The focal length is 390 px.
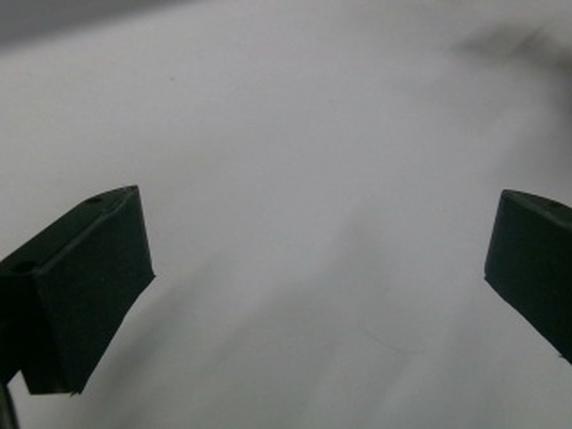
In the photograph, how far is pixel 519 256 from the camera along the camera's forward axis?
8.4 centimetres

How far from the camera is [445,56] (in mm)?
240

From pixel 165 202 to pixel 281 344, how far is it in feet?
0.21

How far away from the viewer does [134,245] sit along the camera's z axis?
8.8 centimetres

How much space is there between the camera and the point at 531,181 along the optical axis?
0.19m

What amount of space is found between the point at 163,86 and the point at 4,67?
0.210 feet

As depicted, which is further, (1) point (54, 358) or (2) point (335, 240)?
(2) point (335, 240)

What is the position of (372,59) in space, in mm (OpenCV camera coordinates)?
(49, -88, 220)

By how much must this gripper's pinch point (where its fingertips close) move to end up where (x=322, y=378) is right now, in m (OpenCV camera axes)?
(-0.001, 0.046, 0.003)

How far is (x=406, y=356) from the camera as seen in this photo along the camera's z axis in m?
0.12

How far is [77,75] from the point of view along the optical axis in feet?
0.55

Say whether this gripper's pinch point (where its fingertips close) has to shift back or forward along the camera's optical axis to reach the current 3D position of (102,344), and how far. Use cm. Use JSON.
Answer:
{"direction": "back", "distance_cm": 3.6}

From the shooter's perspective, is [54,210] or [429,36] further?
[429,36]

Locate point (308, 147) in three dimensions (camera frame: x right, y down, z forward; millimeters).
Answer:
(10, -29, 170)

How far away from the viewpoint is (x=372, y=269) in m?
0.14

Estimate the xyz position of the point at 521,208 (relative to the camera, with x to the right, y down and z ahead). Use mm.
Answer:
(52, -1, 84)

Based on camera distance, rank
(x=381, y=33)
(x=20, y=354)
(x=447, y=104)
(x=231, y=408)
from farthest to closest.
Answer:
(x=381, y=33), (x=447, y=104), (x=231, y=408), (x=20, y=354)

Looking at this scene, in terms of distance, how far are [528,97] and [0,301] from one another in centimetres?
27.0

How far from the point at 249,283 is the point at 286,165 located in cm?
5.6

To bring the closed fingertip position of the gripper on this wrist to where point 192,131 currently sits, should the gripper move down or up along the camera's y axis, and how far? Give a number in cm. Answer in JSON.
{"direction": "up", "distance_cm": 3.7}

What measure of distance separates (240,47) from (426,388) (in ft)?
0.58

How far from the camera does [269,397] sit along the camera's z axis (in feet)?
0.36

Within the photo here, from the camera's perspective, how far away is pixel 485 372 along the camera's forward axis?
12.5 cm

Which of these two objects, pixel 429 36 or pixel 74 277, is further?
pixel 429 36

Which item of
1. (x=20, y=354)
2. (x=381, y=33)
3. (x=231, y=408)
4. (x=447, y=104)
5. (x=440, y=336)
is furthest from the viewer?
(x=381, y=33)

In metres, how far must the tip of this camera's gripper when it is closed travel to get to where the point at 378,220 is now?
0.05

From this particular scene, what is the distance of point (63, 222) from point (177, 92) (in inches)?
4.47
